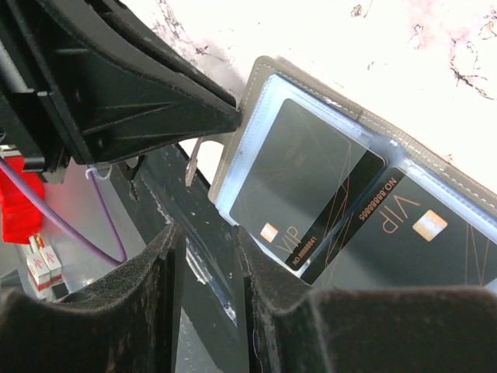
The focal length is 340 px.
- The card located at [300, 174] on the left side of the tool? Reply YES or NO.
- NO
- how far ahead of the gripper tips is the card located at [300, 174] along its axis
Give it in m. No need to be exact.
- 0.03 meters ahead.
